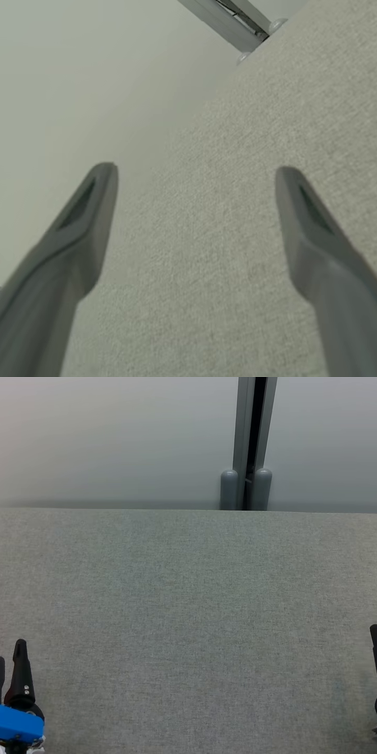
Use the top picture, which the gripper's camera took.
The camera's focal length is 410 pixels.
**Guess how far the spot at pixel (54,93) is from the lens. (in mm)**
737 mm.

**Straight-line distance, the spot at pixel (213,318) to the spot at pixel (27,151) (mm)?**
715 mm.

**I want to know how far the spot at pixel (151,116) is from the spot at pixel (235,152). (in mm)**
499 mm.

**Estimate the distance that separates the spot at pixel (118,149) and the spot at pixel (153,39). (in mm)**
251 mm.

**How far is the spot at pixel (213,318) from me, looking through this camera (mm)?**
224 mm.

**what is distance of the spot at pixel (118,149) to the camera
(in mm)**
821 mm.

